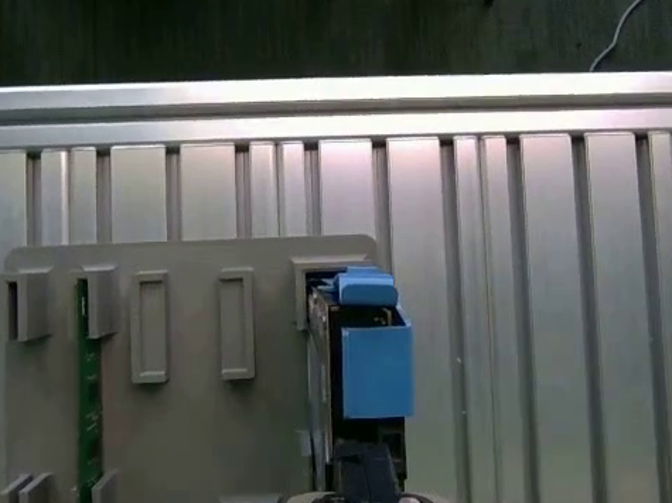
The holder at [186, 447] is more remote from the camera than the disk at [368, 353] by 14.4 centimeters.
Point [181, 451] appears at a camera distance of 30.6 centimeters.
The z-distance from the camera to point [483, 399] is 32.7 centimeters.
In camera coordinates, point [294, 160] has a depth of 32.0 centimeters.
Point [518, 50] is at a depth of 115.6 centimeters.
